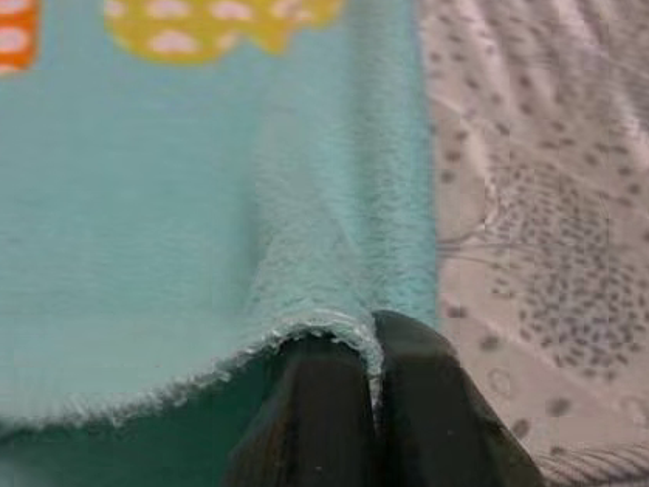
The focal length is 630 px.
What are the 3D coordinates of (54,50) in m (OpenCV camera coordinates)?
(-0.120, -0.086, 0.285)

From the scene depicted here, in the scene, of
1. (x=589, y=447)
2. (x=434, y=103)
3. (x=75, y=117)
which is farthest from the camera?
(x=434, y=103)

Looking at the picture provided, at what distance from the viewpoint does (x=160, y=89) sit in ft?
0.905

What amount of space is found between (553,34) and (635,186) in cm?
11.5

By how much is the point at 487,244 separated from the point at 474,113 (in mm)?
80

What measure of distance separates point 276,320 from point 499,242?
0.613ft

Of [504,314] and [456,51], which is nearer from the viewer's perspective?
[504,314]

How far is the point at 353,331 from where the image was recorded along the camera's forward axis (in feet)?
0.263

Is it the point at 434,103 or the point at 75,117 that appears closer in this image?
the point at 75,117

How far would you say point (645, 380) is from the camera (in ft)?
0.733

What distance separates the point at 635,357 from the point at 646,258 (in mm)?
53

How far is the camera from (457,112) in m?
0.303

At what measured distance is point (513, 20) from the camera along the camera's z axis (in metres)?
0.364

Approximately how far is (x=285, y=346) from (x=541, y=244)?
0.201 meters

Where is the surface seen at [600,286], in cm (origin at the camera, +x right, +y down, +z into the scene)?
(10.9, 1.7, 24.8)

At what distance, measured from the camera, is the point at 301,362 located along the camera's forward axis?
0.072m

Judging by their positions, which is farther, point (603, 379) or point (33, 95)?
point (33, 95)

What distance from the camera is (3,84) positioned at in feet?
0.874

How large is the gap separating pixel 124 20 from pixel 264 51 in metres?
0.069

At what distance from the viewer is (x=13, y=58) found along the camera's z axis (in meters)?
0.278

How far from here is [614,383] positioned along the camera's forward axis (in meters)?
0.221

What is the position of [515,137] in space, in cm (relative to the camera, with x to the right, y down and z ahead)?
(8.9, -4.9, 29.9)

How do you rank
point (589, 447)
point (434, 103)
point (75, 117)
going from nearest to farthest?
point (589, 447)
point (75, 117)
point (434, 103)
